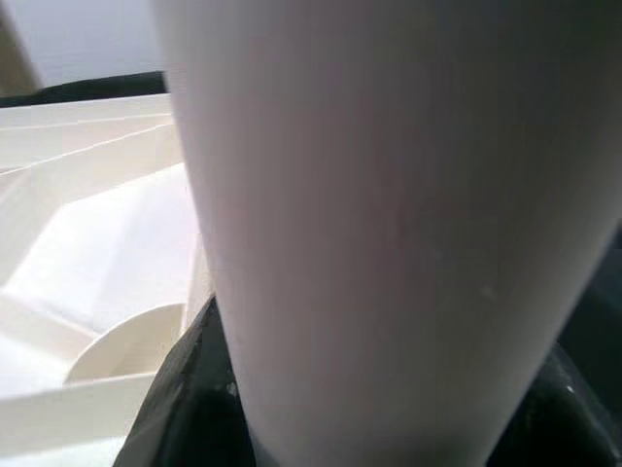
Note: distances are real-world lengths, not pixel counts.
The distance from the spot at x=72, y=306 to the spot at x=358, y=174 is 0.235 m.
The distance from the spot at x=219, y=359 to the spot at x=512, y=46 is 0.057 m.
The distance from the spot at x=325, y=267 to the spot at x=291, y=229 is 0.006 m.
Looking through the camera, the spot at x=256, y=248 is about 0.051 m away.
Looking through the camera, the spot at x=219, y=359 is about 0.063 m away.
